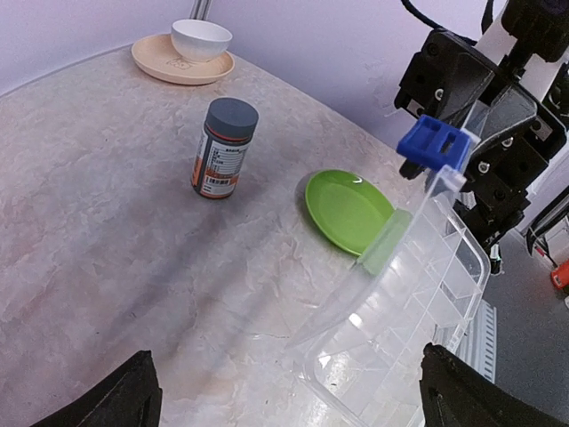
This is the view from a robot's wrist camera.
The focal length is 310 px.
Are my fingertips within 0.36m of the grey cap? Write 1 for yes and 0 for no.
1
